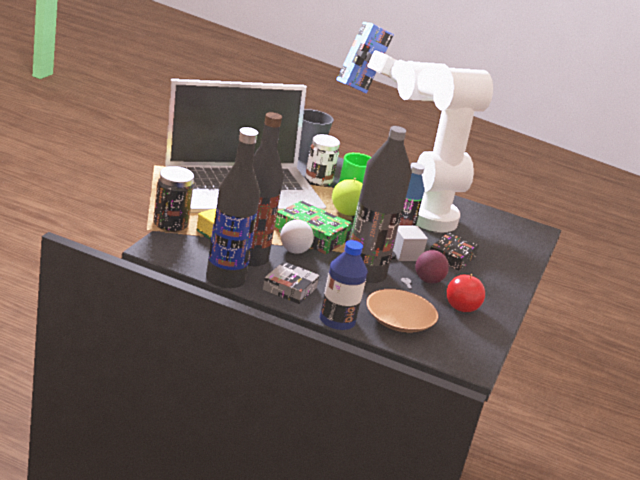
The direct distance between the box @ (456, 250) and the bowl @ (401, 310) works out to 1 foot.
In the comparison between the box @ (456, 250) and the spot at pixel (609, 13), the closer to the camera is the box @ (456, 250).
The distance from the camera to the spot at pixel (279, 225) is 7 feet.
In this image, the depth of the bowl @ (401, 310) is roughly 6 feet.
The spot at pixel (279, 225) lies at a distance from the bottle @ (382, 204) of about 1 foot.
